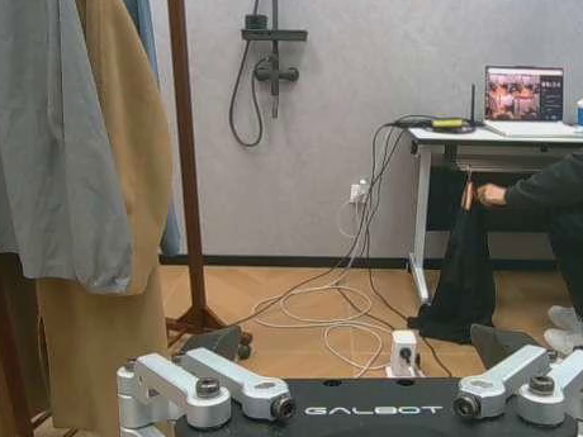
### Is it the case that the spot at (x=176, y=272) lies farther from the camera than the spot at (x=194, y=246)?
yes

### Give an estimate of the distance between the spot at (x=483, y=172) and the spot at (x=465, y=42).
roughly 0.67 meters

### How far apart, point to point, are the spot at (x=412, y=134) and the spot at (x=511, y=323)?
roughly 0.86 meters

